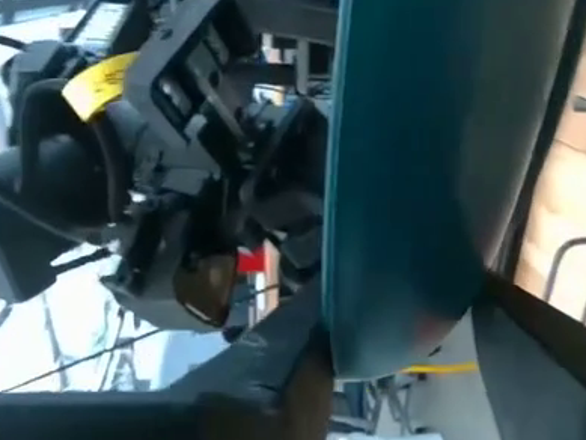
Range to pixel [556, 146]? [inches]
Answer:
Estimated at 19.3 in.
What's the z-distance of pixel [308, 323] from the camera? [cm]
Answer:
I'd estimate 8.0 cm.
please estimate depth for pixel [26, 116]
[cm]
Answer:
Depth: 25.9 cm.
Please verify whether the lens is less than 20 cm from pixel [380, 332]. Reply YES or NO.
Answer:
YES.
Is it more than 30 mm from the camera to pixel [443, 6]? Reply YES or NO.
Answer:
YES.
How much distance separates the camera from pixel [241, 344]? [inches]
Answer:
Around 2.9 in.
